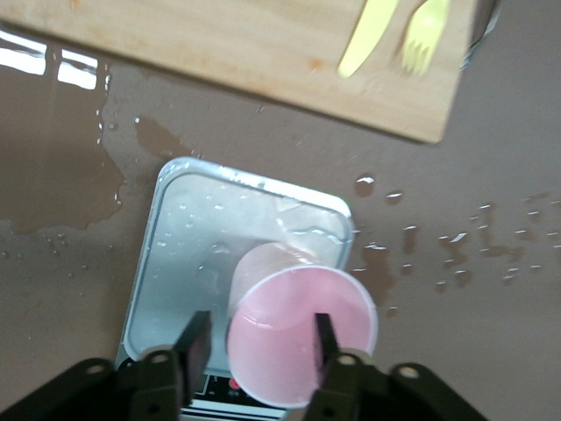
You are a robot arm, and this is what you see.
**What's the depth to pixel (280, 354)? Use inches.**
8

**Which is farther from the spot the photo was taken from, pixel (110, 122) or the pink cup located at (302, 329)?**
pixel (110, 122)

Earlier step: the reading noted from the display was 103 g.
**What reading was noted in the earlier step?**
103 g

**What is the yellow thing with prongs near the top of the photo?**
a fork

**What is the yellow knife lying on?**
The yellow knife is lying on a wooden board.

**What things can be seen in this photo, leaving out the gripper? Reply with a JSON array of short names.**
["cup", "scale", "wooden board", "knife", "fork", "water", "countertop"]

